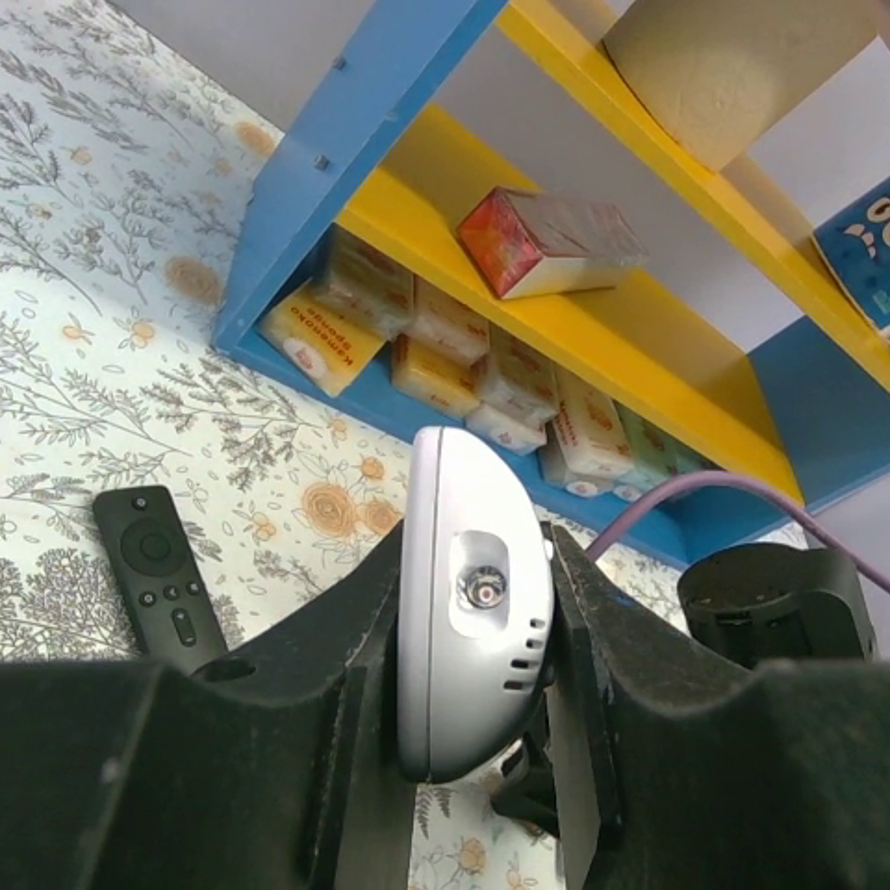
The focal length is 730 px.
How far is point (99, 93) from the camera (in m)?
0.52
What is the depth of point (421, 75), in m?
0.34
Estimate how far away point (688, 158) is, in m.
0.41
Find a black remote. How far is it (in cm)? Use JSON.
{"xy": [171, 616], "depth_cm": 34.9}
